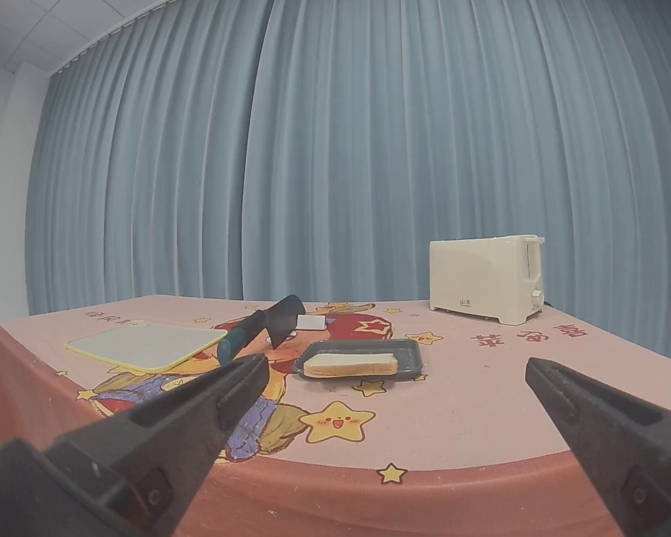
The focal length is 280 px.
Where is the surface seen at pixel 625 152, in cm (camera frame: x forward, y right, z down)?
(82.9, 147.8, -56.3)

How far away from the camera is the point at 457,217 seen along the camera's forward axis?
1099 mm

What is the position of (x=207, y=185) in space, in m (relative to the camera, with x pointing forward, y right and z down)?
(1.391, -0.689, -0.412)

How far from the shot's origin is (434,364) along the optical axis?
32.8 cm

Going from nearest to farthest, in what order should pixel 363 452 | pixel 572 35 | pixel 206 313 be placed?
1. pixel 363 452
2. pixel 206 313
3. pixel 572 35

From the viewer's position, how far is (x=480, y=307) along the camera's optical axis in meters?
0.471

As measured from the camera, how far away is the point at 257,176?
51.81 inches

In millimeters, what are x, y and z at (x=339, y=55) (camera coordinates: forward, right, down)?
(1185, -28, -1092)

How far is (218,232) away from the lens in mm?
1387

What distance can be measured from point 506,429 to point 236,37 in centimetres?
205.1

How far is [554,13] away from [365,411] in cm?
208.2

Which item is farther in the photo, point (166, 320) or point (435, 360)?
point (166, 320)

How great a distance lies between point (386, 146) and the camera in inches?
46.04

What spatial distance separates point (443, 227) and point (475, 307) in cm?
73.8

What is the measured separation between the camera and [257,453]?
0.199 meters

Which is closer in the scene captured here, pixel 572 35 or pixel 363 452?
pixel 363 452

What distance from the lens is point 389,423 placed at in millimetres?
225

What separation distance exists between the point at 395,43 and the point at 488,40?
50.6 centimetres

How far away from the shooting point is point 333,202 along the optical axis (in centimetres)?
123.9

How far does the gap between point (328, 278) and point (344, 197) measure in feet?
1.238

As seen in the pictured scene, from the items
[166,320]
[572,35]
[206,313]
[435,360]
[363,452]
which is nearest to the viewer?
[363,452]

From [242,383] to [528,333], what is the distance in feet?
1.422
